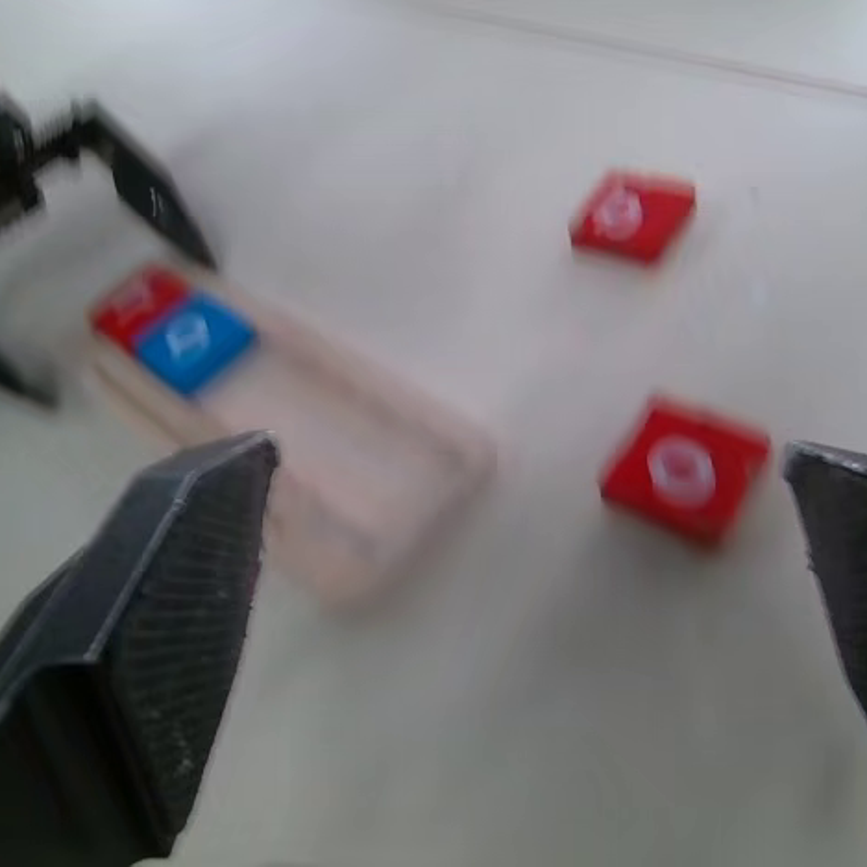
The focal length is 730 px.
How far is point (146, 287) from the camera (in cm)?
25.3
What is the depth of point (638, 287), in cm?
21.1
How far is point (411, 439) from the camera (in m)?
0.197
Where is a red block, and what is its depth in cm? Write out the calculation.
Location: (690, 461)
Opposite edges: (626, 443), (745, 493)
Size in pixels = sqrt((745 - 626)**2 + (493 - 443)**2) = 129 px
Physical size ~ 2.8 cm
Distance from the camera = focal length * physical size / size in pixels = 730 * 2.8 / 129 = 15.8 cm
